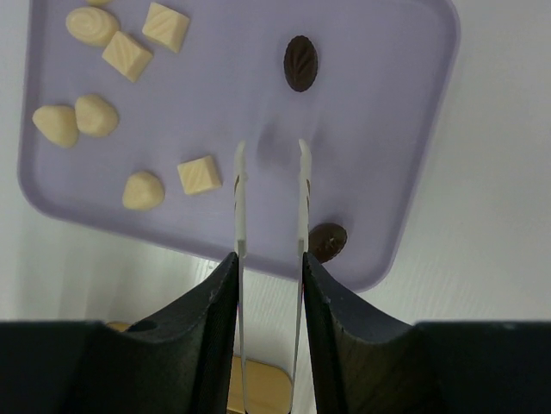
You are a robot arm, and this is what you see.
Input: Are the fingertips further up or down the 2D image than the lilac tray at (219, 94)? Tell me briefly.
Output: In the 2D image, the fingertips appear further down.
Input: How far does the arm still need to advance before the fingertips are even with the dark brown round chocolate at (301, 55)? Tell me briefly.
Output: Close to 0.146 m.
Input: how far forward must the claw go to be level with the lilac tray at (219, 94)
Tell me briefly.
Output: Estimated 0.150 m.
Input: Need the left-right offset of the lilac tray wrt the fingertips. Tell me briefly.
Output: About 0.039 m left.
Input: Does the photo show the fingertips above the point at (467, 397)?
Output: Yes.
